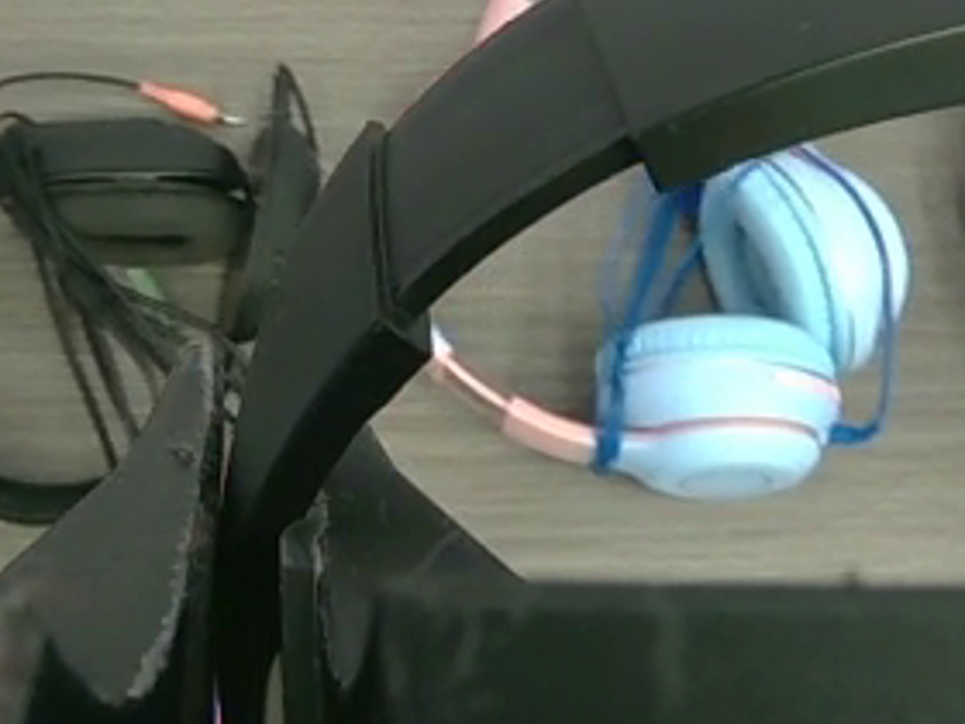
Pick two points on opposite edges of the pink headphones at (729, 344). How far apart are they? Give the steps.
Actual span ≈ 15.8 cm
Edge pixels: (533, 450), (904, 251)
Span in the image = sqrt((904 - 533)^2 + (450 - 251)^2) = 421 px
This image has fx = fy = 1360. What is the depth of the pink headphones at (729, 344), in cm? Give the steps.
Depth = focal length * actual span / span in the image = 1360 * 15.8 / 421 = 51.0 cm
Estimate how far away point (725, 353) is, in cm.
48.1
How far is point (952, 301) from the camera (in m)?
0.58
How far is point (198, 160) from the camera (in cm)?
50.0
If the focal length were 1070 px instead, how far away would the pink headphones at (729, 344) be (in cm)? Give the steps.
Depth = focal length * actual span / span in the image = 1070 * 15.8 / 421 = 40.2 cm
